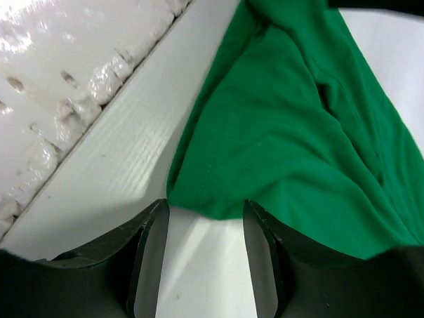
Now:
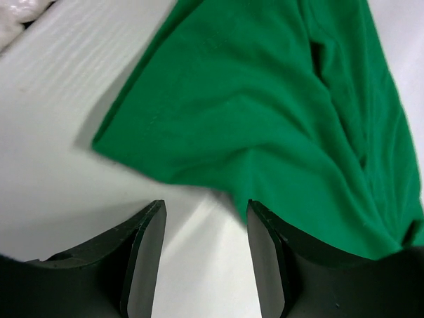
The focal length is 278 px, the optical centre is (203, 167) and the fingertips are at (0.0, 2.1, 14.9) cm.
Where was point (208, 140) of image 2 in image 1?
[247, 178]
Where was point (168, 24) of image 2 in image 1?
[206, 90]
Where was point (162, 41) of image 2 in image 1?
[204, 103]
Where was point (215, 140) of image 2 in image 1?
[253, 177]
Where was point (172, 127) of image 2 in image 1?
[221, 171]
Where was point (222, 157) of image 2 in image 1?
[260, 191]
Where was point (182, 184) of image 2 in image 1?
[231, 219]
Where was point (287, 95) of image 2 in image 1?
[304, 130]
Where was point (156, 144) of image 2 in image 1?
[210, 188]
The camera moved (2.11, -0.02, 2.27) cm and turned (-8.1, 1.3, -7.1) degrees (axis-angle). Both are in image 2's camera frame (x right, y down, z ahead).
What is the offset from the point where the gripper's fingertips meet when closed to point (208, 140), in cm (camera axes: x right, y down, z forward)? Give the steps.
Match in image 1: (247, 178)
Lens distortion: small
With the camera's turn undone = (247, 178) rotated by (8.1, -1.3, 7.1) degrees = (241, 144)
Shift in x = 241 - 208 = 33 px
Pixels from centre = 241 - 203 = 38 px
Depth = (focal length * move right - pixels from centre * move ahead) / shift = (278 * 2.11 - 38 * 2.27) / 33 = (586.58 - 86.26) / 33 = 500.32 / 33 = 15.2 cm
Right of the camera = (x - centre x) * depth / focal length = (208 - 203) * 15.2 / 278 = 0.3 cm
Down from the camera = (y - centre y) * depth / focal length = (140 - 167) * 15.2 / 278 = -1.5 cm
From the fingertips = (right, down, depth) - fingertips = (0.3, -1.5, 15.2) - (0.0, 2.1, 14.9) = (0.3, -3.6, 0.3) cm
Is that point where the fingertips would close? no
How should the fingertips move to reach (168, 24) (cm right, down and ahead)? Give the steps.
Match in image 1: (206, 90)
Lens distortion: small
With the camera's turn undone = (206, 90) rotated by (8.1, -1.3, 7.1) degrees = (212, 46)
Shift in x = 212 - 168 = 44 px
Pixels from centre = 212 - 203 = 9 px
Depth = (focal length * move right - pixels from centre * move ahead) / shift = (278 * 2.11 - 9 * 2.27) / 44 = (586.58 - 20.43) / 44 = 566.15 / 44 = 12.9 cm
Right of the camera = (x - centre x) * depth / focal length = (168 - 203) * 12.9 / 278 = -1.6 cm
Down from the camera = (y - centre y) * depth / focal length = (24 - 167) * 12.9 / 278 = -6.6 cm
From the fingertips = (right, down, depth) - fingertips = (-1.6, -6.6, 12.9) - (0.0, 2.1, 14.9) = (-1.6, -8.7, -2.0) cm
Is that point where the fingertips would close? no
